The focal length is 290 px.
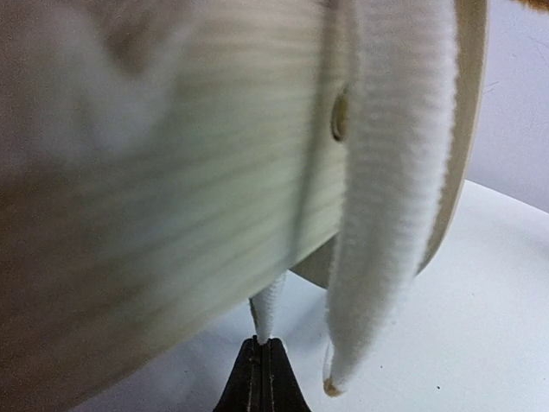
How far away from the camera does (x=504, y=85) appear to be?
0.301m

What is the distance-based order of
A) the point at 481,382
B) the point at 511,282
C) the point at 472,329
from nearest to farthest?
1. the point at 481,382
2. the point at 472,329
3. the point at 511,282

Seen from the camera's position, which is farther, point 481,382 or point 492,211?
point 492,211

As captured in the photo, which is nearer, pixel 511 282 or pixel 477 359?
pixel 477 359

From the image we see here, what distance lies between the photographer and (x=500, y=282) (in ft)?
0.550

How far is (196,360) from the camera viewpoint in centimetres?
12.0

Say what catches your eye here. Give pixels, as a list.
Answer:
- thin white quilt tie (271,309)

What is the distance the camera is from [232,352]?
0.416ft

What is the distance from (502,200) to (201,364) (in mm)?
381

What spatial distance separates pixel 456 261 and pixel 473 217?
0.098 m

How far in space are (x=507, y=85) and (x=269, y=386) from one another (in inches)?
17.90

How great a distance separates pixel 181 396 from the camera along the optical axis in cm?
10.2

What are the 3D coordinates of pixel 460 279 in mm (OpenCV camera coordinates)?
(131, 52, 175)

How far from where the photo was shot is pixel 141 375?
10.8cm

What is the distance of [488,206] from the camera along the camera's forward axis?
285 mm

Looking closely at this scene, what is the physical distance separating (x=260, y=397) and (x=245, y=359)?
14 millimetres

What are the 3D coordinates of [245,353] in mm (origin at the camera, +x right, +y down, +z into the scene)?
(-8, 45, 81)

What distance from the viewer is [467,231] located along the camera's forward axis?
23.4 cm
